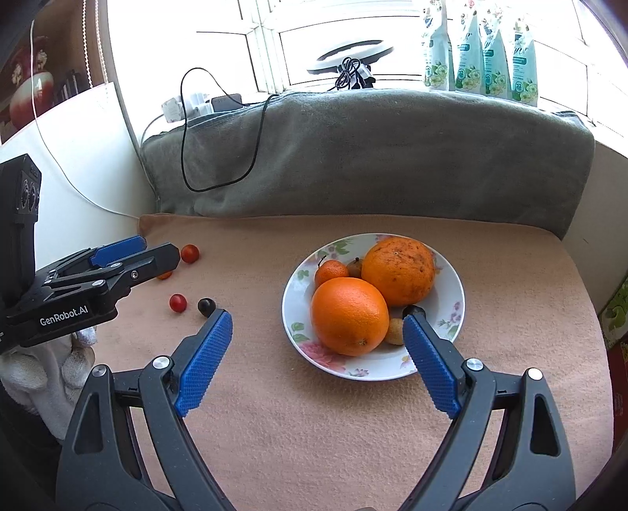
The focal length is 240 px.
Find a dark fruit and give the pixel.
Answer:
[412,311]

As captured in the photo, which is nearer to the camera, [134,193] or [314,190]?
[314,190]

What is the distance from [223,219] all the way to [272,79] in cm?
83.0

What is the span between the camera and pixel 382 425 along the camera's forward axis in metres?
0.148

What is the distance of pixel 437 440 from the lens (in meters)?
0.125

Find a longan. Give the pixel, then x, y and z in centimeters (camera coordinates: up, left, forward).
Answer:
(395,332), at (-7.2, -6.9, 19.2)

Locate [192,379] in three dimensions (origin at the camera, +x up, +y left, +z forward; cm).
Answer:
(-4.5, 4.2, 6.7)

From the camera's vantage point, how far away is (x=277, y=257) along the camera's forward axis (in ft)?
1.090

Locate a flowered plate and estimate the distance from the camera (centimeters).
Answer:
(451,275), 21.6 centimeters

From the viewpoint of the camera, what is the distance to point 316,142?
0.921ft

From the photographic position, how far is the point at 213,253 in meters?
0.368

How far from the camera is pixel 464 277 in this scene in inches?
9.49

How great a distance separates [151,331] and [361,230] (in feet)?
1.070

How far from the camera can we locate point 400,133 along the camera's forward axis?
0.250 meters

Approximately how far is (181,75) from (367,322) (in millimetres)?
722

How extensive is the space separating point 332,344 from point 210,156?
0.329m

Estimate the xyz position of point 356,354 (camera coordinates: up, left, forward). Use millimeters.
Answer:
(-84, -33, 177)

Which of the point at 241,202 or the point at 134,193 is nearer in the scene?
the point at 241,202

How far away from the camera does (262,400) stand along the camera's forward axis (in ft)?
0.594

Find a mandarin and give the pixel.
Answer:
(331, 272)

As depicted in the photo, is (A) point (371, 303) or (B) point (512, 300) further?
(B) point (512, 300)
